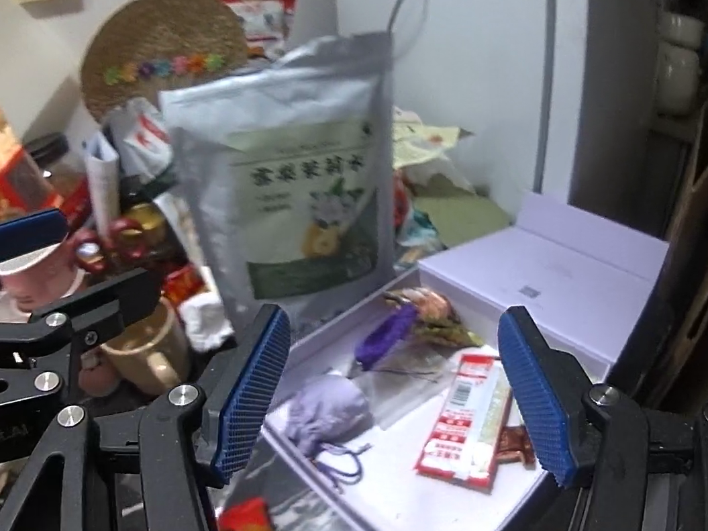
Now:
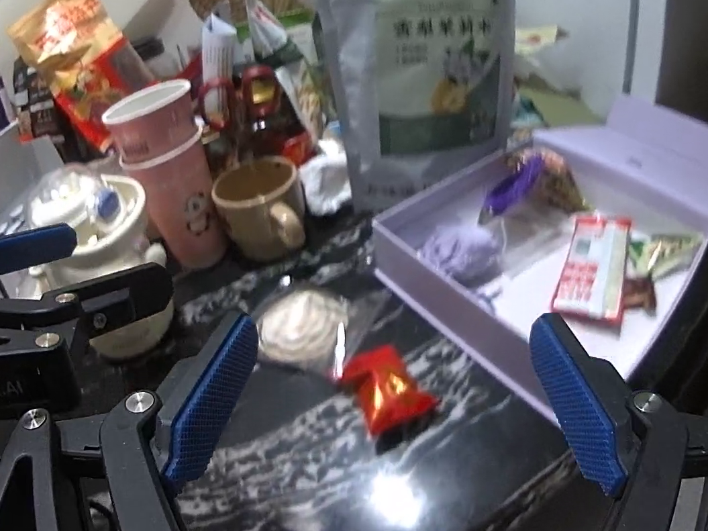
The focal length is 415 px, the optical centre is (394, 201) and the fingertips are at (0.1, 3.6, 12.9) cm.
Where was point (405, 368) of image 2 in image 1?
[274, 519]
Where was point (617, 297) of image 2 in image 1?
[489, 455]
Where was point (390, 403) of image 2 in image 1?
out of view
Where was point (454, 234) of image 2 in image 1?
[318, 394]
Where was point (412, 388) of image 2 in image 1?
out of view
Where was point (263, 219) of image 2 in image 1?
[144, 364]
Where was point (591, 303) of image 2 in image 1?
[460, 463]
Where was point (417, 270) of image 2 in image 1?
[277, 436]
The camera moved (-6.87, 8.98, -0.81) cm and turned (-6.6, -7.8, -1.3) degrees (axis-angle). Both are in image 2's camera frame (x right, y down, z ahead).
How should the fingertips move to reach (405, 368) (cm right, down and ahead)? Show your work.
In image 1: (274, 519)
Lens distortion: too large to triangulate
Estimated depth ≈ 26.2 cm
Right of the camera ≈ 0.7 cm
Down from the camera ≈ 11.2 cm
From the fingertips = (right, down, depth) - fingertips = (0.7, 11.2, 26.2) - (0.1, 3.6, 12.9) = (0.6, 7.6, 13.3) cm
Between the fingers? no
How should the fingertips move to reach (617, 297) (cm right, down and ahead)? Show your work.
In image 1: (489, 455)
Lens distortion: too large to triangulate
Estimated depth ≈ 28.2 cm
Right of the camera ≈ 17.3 cm
Down from the camera ≈ 7.4 cm
From the fingertips = (right, down, depth) - fingertips = (17.3, 7.4, 28.2) - (0.1, 3.6, 12.9) = (17.2, 3.8, 15.3) cm
Between the fingers? no
